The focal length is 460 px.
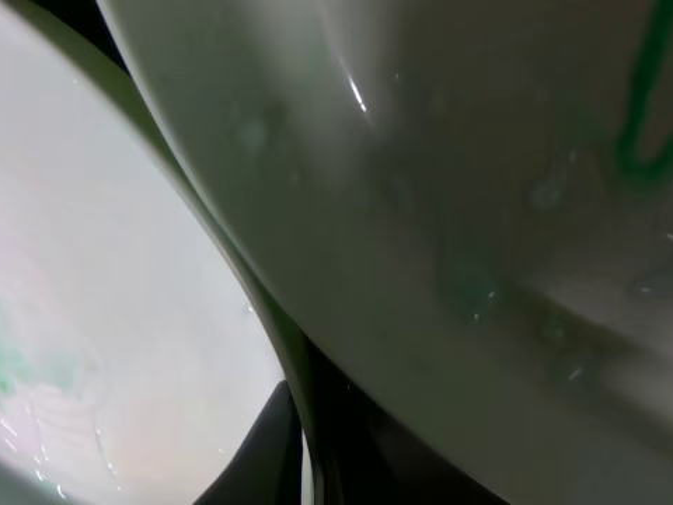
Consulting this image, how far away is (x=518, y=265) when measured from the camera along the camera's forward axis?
0.065 meters

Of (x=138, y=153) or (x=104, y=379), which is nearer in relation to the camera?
(x=138, y=153)

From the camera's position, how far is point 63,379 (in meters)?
0.120

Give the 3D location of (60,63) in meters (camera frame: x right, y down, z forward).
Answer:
(-0.045, -0.031, 0.071)

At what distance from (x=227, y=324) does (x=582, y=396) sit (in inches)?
2.46

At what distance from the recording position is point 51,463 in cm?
15.1

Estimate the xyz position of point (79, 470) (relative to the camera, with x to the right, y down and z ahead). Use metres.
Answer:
(-0.086, 0.073, 0.146)

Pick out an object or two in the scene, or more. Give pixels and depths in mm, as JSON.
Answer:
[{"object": "white plate", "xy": [72, 211], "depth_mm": 87}]

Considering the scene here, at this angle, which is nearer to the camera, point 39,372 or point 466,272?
point 466,272

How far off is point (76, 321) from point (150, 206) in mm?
46

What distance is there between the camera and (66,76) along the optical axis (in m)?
0.072

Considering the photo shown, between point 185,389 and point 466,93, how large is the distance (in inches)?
3.46

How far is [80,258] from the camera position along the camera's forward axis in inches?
3.70

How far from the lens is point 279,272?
8.0 cm

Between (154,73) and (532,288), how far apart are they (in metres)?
0.065

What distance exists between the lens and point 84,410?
0.125m

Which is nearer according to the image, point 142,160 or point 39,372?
point 142,160

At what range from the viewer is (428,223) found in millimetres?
68
